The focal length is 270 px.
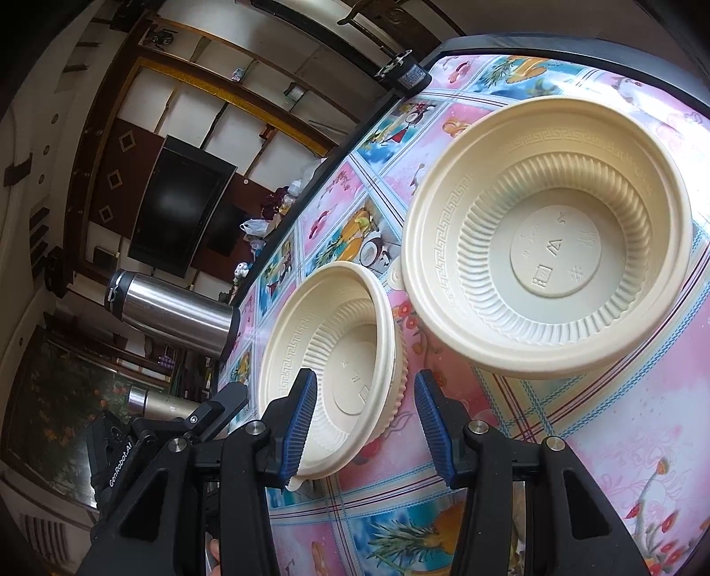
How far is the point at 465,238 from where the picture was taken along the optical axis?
15.1cm

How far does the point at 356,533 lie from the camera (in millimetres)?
141

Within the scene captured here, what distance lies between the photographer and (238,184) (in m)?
1.952

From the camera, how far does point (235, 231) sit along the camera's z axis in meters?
2.243

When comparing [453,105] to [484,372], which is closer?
[484,372]

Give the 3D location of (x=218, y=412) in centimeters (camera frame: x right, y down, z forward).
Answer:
(-8.0, 6.0, 12.9)

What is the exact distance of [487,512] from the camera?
4.6 centimetres

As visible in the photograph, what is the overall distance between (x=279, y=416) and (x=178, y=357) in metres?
3.604

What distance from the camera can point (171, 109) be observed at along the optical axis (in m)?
1.319

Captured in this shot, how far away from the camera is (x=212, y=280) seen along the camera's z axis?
8.314 ft

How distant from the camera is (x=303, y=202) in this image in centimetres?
46.5

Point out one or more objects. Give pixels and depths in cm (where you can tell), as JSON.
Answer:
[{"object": "fruit-print tablecloth", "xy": [621, 465]}, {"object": "big bowl", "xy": [550, 239], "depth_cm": 12.0}, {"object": "steel flask", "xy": [173, 314], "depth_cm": 44.8}]

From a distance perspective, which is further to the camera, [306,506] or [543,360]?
[306,506]

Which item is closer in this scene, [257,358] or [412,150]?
[412,150]

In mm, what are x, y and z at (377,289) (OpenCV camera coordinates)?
(8, -8, 140)

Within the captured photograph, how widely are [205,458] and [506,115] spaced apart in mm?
207

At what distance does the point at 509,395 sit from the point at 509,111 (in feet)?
0.500

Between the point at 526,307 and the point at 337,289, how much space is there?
12.5 cm
